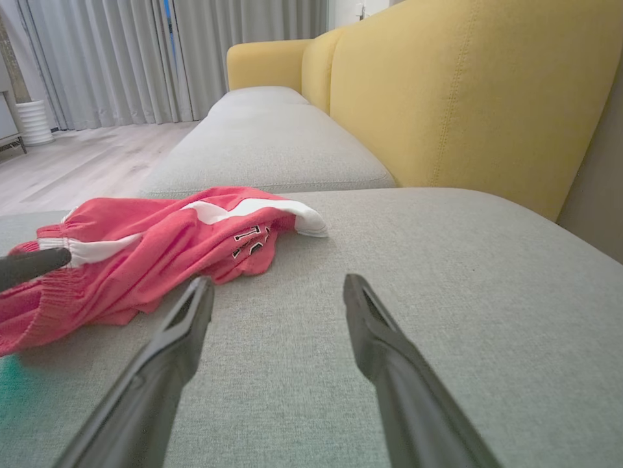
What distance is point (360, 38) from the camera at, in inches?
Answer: About 43.0 in from the camera.
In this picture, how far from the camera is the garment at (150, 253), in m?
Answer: Roughly 0.223 m.
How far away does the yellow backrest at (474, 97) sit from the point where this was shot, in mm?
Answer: The depth is 576 mm.
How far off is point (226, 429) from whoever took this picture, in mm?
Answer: Estimated at 164 mm.
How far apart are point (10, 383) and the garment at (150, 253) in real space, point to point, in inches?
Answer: About 4.8 in, straight-line.
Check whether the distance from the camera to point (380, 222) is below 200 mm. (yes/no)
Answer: no
